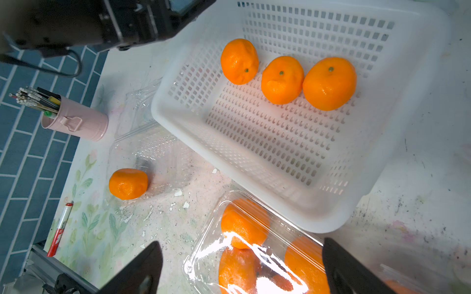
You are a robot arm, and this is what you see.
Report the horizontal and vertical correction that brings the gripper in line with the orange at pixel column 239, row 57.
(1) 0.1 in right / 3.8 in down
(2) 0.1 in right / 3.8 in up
2
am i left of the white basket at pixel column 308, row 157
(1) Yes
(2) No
1
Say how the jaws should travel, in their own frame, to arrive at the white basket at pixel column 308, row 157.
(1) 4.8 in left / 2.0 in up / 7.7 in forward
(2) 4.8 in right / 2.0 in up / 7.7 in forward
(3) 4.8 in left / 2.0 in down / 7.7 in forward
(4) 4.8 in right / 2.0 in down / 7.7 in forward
4
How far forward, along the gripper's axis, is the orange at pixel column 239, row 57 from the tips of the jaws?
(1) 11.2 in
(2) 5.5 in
1
